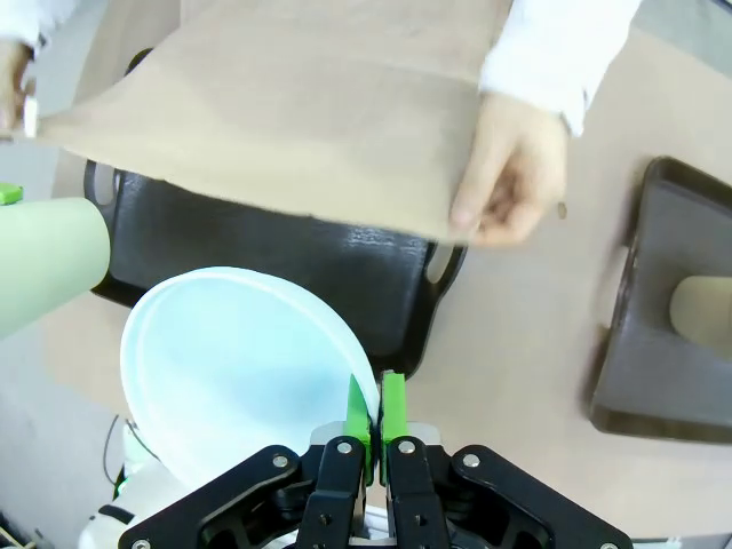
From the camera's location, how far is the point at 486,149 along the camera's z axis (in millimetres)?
246

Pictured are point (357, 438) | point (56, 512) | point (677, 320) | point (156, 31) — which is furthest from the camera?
point (56, 512)

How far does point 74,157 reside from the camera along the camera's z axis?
0.42 m

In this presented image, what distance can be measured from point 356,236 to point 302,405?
0.24 m

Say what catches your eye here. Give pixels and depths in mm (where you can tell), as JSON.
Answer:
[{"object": "tan mat", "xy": [297, 104]}, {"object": "light blue bowl", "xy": [239, 365], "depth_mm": 168}]

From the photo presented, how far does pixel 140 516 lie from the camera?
43.6 centimetres

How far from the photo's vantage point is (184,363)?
0.550 feet

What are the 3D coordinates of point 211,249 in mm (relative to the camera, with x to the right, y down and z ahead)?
(-160, -35, 405)

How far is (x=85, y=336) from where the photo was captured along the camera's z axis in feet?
1.46

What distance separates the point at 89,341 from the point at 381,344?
37.1cm

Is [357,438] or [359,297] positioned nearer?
[357,438]

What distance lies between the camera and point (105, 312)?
43.6cm

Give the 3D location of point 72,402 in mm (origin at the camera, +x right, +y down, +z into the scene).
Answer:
(-1314, 527, 1471)

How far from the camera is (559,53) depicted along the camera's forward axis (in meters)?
0.22

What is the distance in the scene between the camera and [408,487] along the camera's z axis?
0.292 feet

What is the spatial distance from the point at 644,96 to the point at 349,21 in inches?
12.74

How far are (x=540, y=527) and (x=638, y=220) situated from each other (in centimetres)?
36.1

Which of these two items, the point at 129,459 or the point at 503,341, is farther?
the point at 129,459
